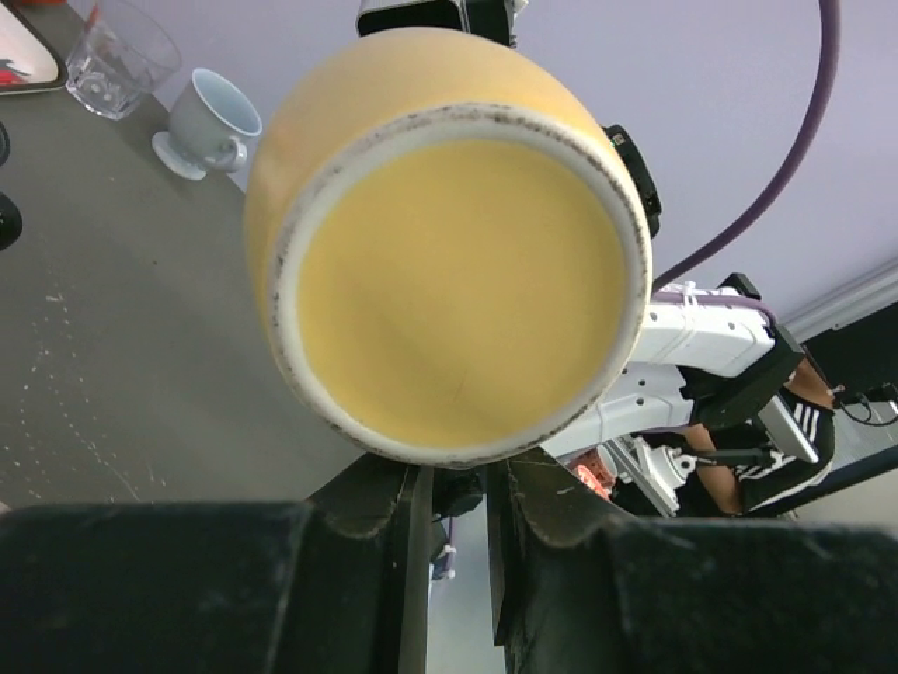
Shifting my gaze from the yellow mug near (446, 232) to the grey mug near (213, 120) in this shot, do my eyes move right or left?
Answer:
Left
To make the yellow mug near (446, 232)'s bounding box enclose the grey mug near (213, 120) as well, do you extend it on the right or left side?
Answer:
Left
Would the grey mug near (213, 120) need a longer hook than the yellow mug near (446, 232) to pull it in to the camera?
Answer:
Yes
